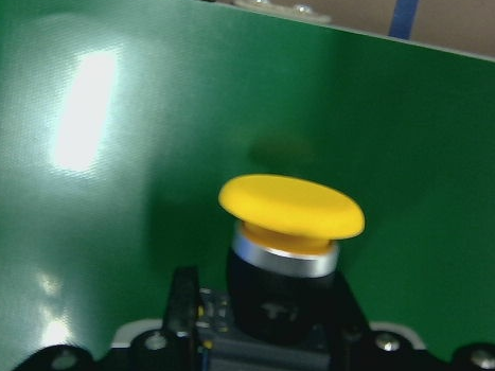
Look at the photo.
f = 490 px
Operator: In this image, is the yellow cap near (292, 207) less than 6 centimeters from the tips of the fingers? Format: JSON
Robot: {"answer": true}
